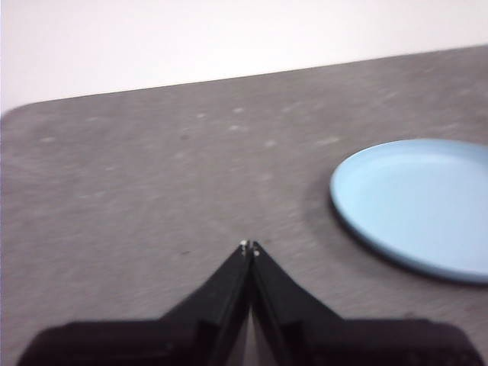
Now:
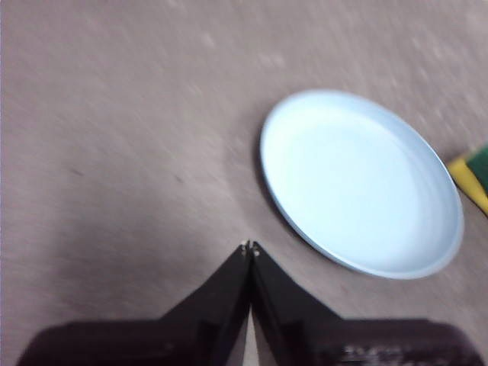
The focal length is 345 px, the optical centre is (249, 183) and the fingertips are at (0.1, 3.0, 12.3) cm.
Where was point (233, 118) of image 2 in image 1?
[304, 188]
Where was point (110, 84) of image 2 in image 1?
[200, 189]
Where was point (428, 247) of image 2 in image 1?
out of view
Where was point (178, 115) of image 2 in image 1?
[256, 197]
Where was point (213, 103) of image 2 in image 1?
[283, 182]
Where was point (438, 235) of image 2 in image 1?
out of view
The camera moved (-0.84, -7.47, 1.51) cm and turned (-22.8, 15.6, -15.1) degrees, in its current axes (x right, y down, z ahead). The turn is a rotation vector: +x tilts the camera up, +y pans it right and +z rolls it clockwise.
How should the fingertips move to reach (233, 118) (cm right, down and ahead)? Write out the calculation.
Match in image 1: (304, 188)
Lens distortion: small
Without the rotation = (304, 188) rotated by (22.8, -15.6, 15.1) degrees = (226, 48)
Shift in y = 48 - 118 = -70 px
Pixels from centre = 48 - 183 = -135 px
Depth = (focal length * move down - pixels from centre * move ahead) / shift = (345 * (-7.47) - (-135) * 1.51) / (-70) = (-2577.15 - (-203.85)) / (-70) = -2373.3 / (-70) = 33.9 cm
Right of the camera = (x - centre x) * depth / focal length = (233 - 249) * 33.9 / 345 = -1.6 cm
Down from the camera = (y - centre y) * depth / focal length = (118 - 183) * 33.9 / 345 = -6.4 cm
Offset = (right, down, depth) - fingertips = (-1.6, -6.4, 33.9) - (0.1, 3.0, 12.3) = (-1.7, -9.4, 21.6) cm
Between the fingers? no
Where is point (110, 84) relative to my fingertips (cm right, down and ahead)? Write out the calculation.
Match in image 1: (200, 189)
Lens distortion: small
Without the rotation = (200, 189) rotated by (22.8, -15.6, 15.1) degrees = (109, 10)
Shift in y = 10 - 84 = -74 px
Pixels from centre = 10 - 183 = -173 px
Depth = (focal length * move down - pixels from centre * move ahead) / shift = (345 * (-7.47) - (-173) * 1.51) / (-74) = (-2577.15 - (-261.23)) / (-74) = -2315.92 / (-74) = 31.3 cm
Right of the camera ≈ -12.5 cm
Down from the camera ≈ -9.0 cm
Offset = (right, down, depth) - fingertips = (-12.5, -9.0, 31.3) - (0.1, 3.0, 12.3) = (-12.6, -12.0, 19.0) cm
Between the fingers? no
